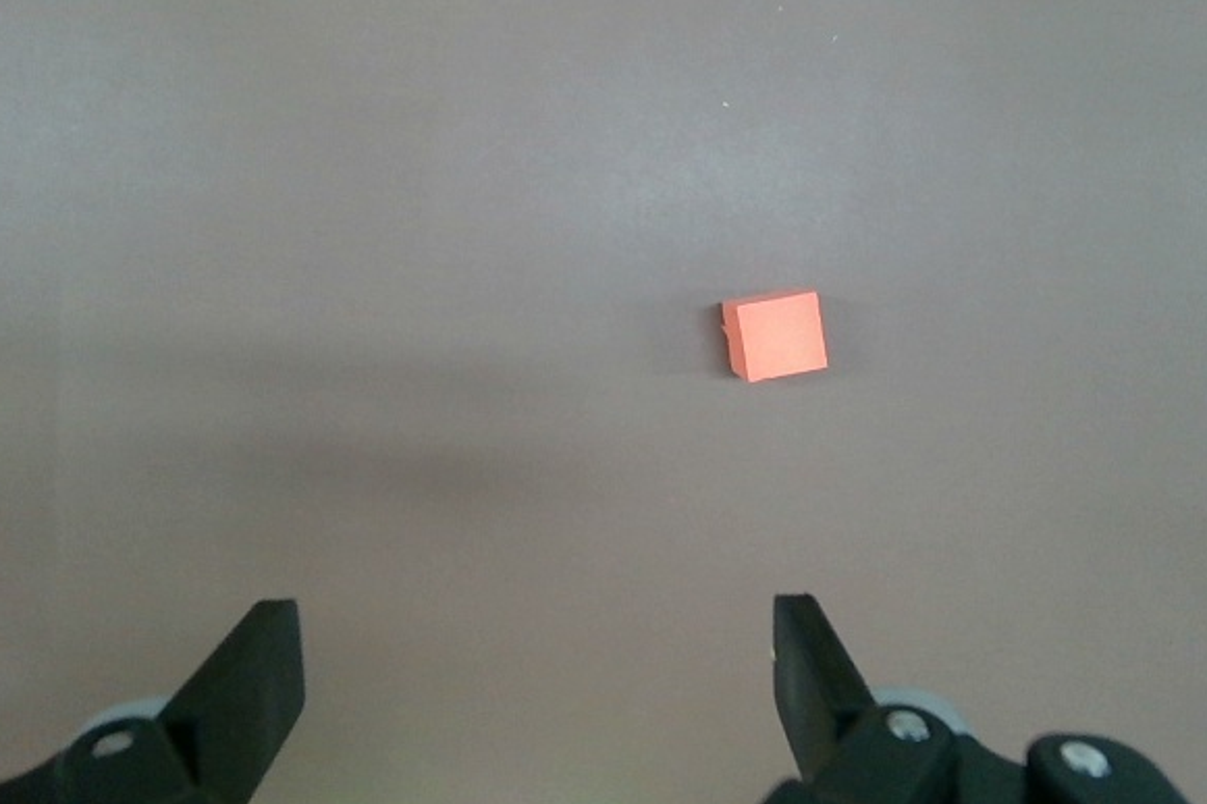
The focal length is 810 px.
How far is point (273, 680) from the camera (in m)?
0.140
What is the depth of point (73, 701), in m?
0.673
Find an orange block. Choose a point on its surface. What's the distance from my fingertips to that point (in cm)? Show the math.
Where the fingertips would meet: at (539, 607), depth ≈ 16.4 cm
Orange block: at (775, 331), depth ≈ 60.4 cm
Forward = object depth − fingertip depth = 60.4 − 16.4 = 44.0 cm
Right of the fingertips ≈ 14.8 cm
Down from the fingertips ≈ -4.7 cm
Distance = √(forward² + right² + down²) = √(44.0² + 14.8² + (-4.7)²) = 46.7 cm
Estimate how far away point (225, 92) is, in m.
0.634
